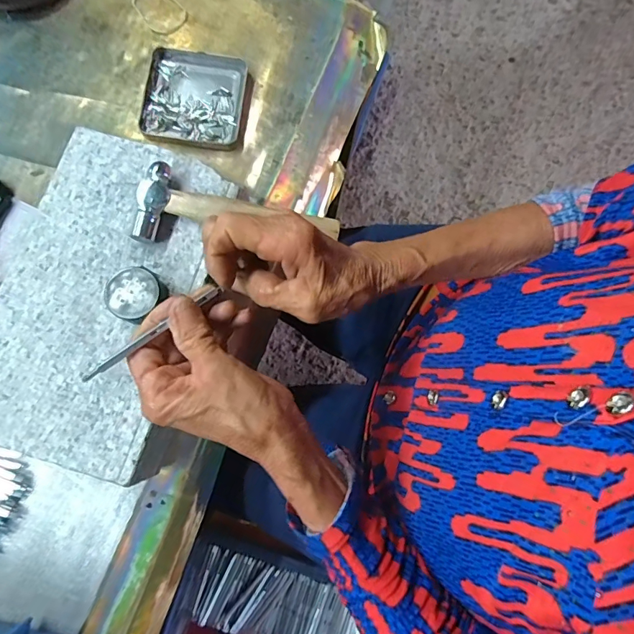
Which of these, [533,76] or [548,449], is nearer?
[548,449]

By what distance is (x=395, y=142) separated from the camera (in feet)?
3.434

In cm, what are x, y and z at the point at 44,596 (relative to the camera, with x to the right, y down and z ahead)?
(-22.0, 22.6, 34.7)

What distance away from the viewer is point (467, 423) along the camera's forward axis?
0.266 metres

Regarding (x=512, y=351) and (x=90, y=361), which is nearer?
(x=512, y=351)

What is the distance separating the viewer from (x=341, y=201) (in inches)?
39.60

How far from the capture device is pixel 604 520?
16.9 centimetres

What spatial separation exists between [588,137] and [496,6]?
1.431ft

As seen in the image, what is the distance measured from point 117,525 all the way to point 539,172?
109.6cm

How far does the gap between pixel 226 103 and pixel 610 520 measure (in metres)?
0.454

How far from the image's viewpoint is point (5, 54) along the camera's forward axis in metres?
0.442

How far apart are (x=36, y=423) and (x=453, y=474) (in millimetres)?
281

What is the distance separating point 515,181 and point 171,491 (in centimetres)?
100.0

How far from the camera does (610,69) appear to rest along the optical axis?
109.7cm

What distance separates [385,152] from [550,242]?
80.0cm

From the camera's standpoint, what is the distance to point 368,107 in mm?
1062

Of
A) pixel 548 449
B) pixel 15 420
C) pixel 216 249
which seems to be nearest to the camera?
pixel 548 449

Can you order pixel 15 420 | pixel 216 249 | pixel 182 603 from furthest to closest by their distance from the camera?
pixel 182 603, pixel 15 420, pixel 216 249

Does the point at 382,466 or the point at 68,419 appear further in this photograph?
the point at 382,466

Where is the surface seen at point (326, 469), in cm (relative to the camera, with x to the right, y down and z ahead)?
(0.6, 9.5, 26.6)

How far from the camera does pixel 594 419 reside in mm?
185

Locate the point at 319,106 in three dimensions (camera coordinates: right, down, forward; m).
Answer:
(0.003, -0.221, 0.451)

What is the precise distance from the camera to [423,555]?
0.279m
